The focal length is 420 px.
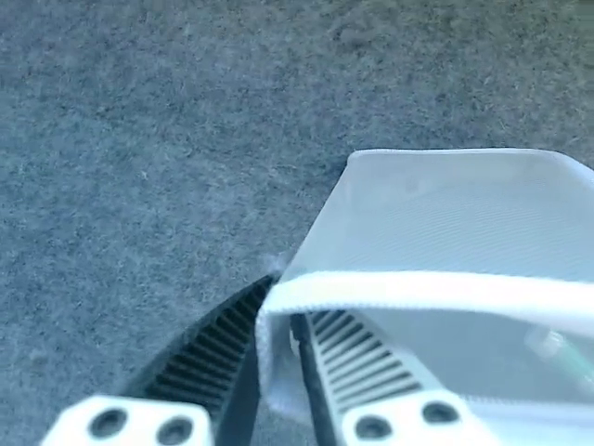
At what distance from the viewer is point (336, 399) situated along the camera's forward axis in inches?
3.20

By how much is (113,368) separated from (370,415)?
0.798 ft

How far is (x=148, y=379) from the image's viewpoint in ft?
0.27

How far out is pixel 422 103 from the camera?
298 mm

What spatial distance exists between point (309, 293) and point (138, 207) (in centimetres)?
21.4

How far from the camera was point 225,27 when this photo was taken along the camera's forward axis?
0.30 m

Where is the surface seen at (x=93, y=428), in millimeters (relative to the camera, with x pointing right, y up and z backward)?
(-34, -34, -70)

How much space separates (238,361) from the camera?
0.09 metres

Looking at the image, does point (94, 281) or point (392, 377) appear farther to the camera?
point (94, 281)

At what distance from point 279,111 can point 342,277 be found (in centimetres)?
21.2

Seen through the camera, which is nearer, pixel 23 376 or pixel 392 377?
pixel 392 377

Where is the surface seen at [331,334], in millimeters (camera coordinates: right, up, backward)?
(8, -26, -99)

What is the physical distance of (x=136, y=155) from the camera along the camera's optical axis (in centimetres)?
29.1

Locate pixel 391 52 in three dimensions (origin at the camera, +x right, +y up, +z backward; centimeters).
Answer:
(6.9, 12.2, -30.4)

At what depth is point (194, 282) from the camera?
10.94 inches

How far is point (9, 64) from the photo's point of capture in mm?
300

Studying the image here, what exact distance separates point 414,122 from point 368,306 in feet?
0.74

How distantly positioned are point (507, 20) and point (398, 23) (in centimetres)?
8.0

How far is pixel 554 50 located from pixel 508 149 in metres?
0.09

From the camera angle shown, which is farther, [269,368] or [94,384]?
[94,384]

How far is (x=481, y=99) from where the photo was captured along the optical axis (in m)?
0.30
